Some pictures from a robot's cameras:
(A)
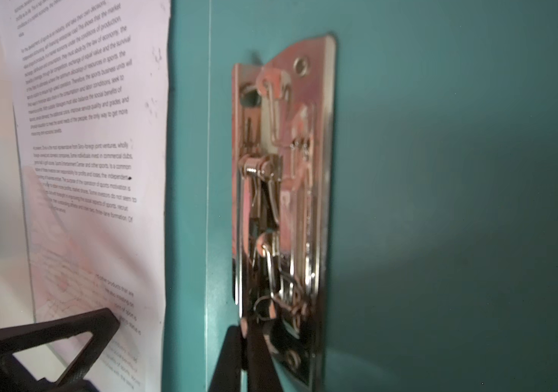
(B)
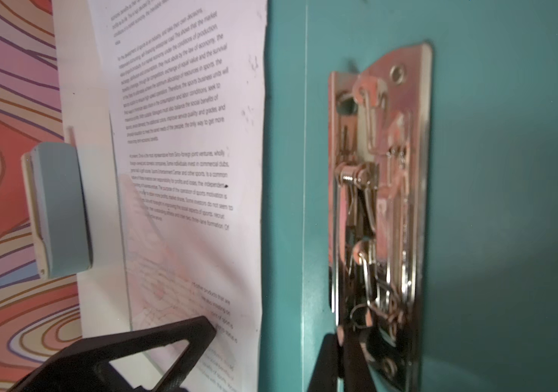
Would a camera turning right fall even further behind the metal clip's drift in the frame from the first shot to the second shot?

no

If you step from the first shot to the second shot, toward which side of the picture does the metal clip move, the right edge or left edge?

right edge

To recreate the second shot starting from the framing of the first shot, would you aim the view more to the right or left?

left

